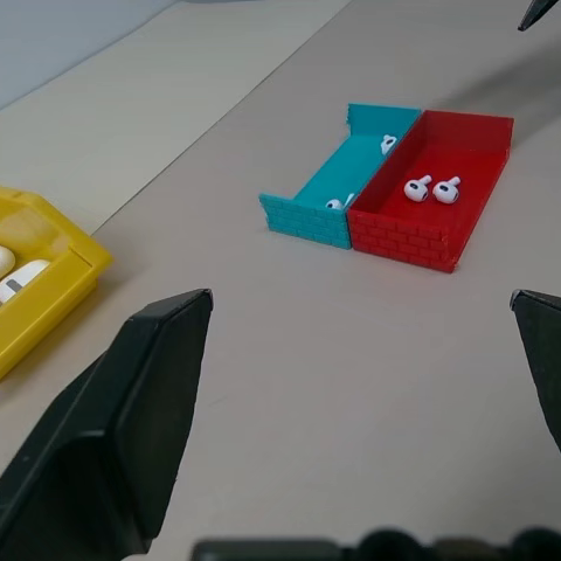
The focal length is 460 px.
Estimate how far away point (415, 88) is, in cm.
46.3
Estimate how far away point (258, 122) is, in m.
0.476
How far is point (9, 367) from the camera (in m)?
0.284
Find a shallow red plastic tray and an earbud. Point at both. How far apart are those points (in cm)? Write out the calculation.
Shallow red plastic tray: pixel (445, 145), depth ~ 38.5 cm
Earbud: pixel (445, 193), depth ~ 32.3 cm
Difference across the image ~ 5.6 cm
Depth difference = 38.5 - 32.3 = 6.2 cm
Total distance = sqrt(difference across the image**2 + depth difference**2) = sqrt(5.6**2 + 6.2**2) = 8.4 cm
